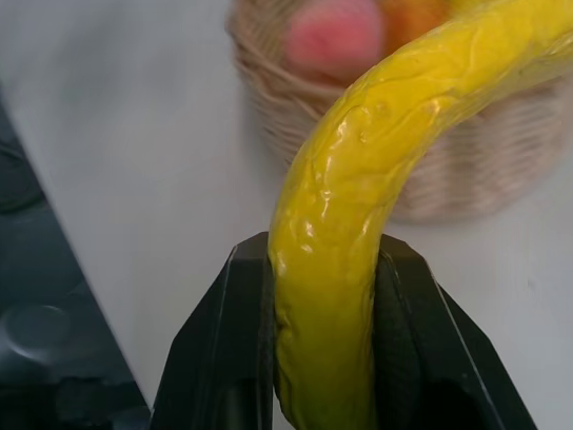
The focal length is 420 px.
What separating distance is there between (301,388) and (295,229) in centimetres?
2.7

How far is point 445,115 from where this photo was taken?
77 millimetres

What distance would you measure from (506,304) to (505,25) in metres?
0.17

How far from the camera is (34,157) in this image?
380mm

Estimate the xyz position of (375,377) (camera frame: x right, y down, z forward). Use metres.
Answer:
(0.016, 0.029, 0.073)

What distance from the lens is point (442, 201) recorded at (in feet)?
0.70

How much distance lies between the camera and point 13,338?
43.1cm

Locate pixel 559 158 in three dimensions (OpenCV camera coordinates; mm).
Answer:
(153, -32, 229)

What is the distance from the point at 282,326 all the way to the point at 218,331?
0.01 metres

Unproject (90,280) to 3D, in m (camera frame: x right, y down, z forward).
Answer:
(-0.140, 0.047, 0.295)

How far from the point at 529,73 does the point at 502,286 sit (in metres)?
0.16

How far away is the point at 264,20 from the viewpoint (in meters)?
0.26

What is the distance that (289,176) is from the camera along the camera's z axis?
0.271 ft

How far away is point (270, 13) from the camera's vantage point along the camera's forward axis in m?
0.27

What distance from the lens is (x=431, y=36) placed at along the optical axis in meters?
0.08

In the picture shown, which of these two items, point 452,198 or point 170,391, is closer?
point 170,391

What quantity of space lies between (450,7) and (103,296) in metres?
0.29

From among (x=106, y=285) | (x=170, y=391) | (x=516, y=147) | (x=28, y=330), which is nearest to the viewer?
(x=170, y=391)

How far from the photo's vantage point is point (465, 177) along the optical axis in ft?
0.67

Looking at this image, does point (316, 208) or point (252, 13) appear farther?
point (252, 13)

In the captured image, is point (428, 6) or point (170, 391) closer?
point (170, 391)

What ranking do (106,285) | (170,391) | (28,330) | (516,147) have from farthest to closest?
(28,330) > (106,285) > (516,147) > (170,391)
